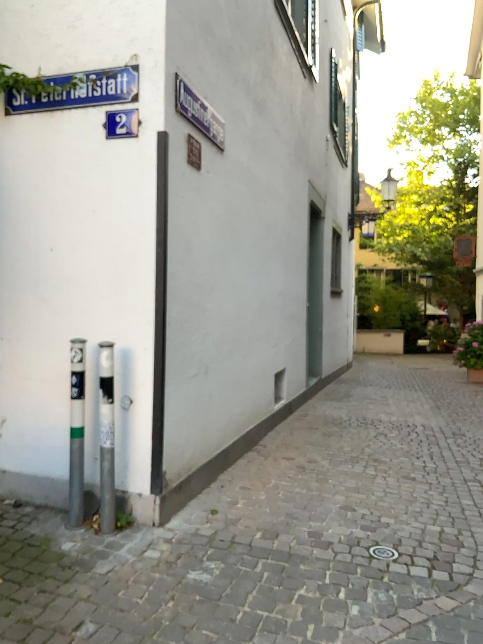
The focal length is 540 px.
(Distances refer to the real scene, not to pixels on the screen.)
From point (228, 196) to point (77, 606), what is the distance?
2.93m

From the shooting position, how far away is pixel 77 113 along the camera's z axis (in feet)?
10.3

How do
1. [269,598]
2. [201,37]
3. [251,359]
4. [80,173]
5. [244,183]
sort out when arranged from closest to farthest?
1. [269,598]
2. [80,173]
3. [201,37]
4. [244,183]
5. [251,359]

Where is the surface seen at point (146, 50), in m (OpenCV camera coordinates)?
(-0.53, -1.49, 3.05)

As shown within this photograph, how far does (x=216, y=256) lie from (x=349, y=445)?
88.3 inches

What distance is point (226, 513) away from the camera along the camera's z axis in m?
3.19

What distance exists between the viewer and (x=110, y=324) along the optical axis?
310cm

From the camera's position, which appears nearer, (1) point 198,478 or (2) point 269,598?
(2) point 269,598

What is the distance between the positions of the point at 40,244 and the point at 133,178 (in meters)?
0.71

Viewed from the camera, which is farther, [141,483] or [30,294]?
[30,294]

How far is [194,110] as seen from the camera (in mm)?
3436

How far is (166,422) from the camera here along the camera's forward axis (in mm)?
3109

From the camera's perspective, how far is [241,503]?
3.37 metres

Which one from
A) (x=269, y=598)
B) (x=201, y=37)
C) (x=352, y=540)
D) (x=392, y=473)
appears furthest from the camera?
(x=392, y=473)

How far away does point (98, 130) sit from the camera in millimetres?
3113

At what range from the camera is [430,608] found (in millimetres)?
2295

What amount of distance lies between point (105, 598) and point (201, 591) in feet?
1.32

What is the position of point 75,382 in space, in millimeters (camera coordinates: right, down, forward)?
(-957, 391, 3146)

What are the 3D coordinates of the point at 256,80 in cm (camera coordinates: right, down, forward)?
(15, -212, 491)

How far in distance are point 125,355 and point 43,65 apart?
70.2 inches

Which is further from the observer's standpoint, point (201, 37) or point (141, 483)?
point (201, 37)

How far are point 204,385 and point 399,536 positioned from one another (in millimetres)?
1532

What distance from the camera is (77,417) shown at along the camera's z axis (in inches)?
124
